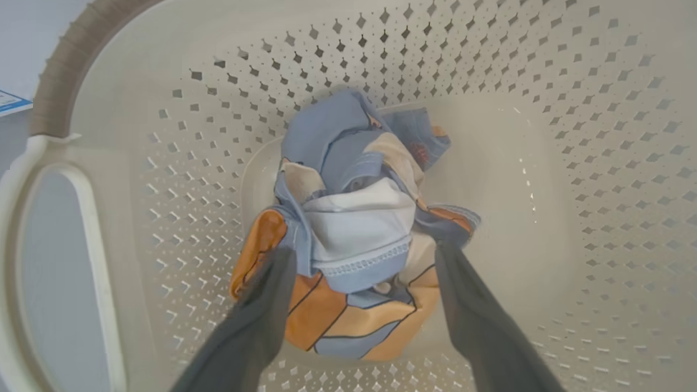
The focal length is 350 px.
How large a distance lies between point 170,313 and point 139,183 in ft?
0.201

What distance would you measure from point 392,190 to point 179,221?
0.362 feet

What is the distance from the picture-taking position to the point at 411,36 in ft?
0.639

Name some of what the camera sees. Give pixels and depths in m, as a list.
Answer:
- basket (564, 84): 0.217 m
- clothes (356, 219): 0.162 m

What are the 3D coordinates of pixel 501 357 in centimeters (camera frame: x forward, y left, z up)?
(6.3, -2.8, -3.0)

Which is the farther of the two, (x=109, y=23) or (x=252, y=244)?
(x=252, y=244)

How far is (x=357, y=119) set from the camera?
0.206 m

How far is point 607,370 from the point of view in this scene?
17.0cm

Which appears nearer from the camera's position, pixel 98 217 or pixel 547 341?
pixel 98 217

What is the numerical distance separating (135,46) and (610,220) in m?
0.275

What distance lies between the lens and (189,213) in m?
0.194

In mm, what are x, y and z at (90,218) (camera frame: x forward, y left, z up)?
(145, 101, -9)

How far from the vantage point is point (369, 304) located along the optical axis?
0.176m

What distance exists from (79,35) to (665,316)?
0.963 ft

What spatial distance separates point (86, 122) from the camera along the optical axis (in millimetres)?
142

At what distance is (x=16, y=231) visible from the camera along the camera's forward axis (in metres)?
0.119

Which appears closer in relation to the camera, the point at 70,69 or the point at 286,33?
the point at 70,69

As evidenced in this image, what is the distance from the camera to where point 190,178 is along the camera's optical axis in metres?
0.199
